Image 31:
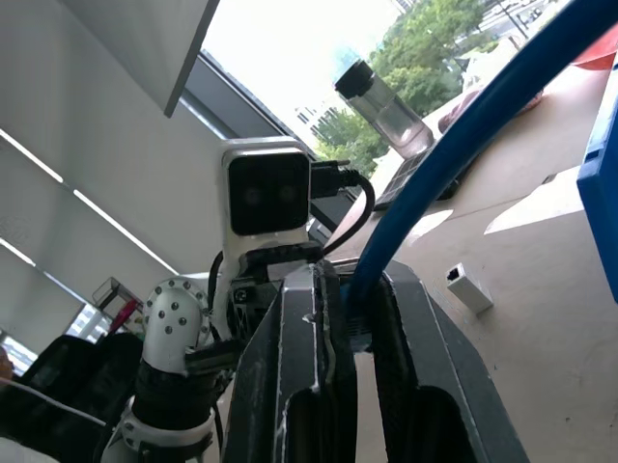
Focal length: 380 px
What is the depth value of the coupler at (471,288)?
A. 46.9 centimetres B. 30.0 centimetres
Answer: B
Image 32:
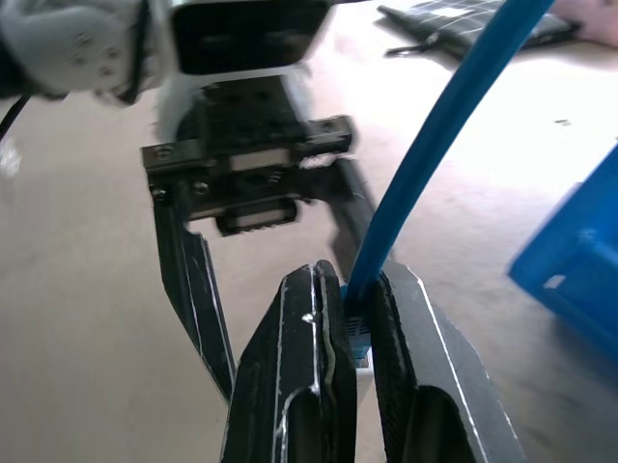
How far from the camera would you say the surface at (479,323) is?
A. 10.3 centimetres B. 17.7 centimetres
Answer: B
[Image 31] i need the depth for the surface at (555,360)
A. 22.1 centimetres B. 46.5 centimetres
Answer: A
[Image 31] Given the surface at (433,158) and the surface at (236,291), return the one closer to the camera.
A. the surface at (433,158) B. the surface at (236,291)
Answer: A
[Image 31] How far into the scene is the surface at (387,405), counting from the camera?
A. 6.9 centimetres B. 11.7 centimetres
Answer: A
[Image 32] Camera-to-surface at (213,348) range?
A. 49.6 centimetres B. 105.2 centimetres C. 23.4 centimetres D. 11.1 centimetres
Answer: D
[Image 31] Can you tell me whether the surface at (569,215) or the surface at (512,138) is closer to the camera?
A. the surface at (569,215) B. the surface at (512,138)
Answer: A
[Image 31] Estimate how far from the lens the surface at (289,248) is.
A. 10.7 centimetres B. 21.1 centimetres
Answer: B
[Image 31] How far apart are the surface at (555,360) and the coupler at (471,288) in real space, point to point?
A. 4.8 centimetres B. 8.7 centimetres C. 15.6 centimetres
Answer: B
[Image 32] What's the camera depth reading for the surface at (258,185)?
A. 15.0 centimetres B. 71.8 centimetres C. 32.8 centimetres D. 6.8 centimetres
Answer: A
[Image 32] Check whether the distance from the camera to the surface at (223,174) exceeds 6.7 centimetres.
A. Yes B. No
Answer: A
